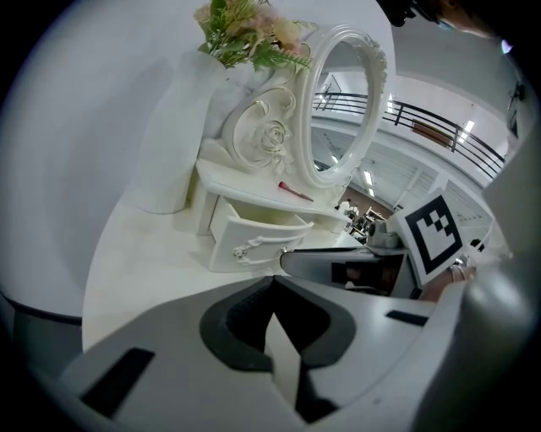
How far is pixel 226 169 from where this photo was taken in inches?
8.84

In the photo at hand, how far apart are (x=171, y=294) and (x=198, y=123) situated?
220 millimetres

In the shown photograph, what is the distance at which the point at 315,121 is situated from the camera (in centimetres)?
297.0

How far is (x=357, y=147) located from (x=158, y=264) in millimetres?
811

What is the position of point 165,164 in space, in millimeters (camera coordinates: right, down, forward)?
(-148, -72, 141)

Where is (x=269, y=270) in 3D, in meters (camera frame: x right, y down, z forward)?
(-0.003, 0.081, 0.181)

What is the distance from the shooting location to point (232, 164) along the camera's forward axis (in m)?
0.242

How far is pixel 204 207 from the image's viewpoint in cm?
15.2

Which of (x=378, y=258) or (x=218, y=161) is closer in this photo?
(x=378, y=258)

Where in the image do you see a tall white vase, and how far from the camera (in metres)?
(174, 140), 0.133 metres

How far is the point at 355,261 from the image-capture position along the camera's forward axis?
0.314ft

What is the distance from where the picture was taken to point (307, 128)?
27.0 cm

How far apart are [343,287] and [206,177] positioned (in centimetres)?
18.4

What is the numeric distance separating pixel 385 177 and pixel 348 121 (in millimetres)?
1903

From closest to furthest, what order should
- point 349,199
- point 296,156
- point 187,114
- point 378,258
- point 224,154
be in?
point 378,258, point 187,114, point 224,154, point 296,156, point 349,199

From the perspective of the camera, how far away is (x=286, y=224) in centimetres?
24.7

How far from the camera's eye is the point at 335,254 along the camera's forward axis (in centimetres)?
11.4

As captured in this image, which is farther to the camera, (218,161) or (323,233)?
(323,233)
